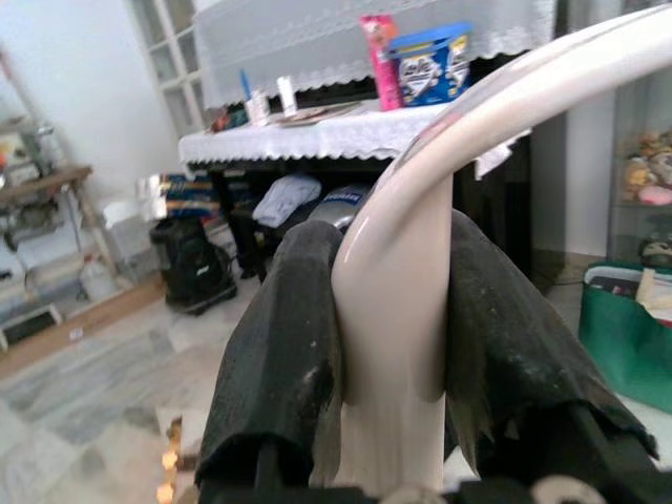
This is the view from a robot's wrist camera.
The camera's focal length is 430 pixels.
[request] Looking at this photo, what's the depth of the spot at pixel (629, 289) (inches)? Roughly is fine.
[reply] Estimated at 41 inches.
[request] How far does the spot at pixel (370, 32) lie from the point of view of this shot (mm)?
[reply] That's 1069 millimeters.
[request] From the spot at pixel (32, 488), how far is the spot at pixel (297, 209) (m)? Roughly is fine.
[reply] Around 1.08 meters.
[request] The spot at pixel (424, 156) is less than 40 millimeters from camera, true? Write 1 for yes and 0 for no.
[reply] 0
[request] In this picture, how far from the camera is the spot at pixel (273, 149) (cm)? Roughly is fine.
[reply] Somewhere near 138 centimeters.
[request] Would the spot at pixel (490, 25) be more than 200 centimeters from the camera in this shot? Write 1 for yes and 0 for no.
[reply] 0
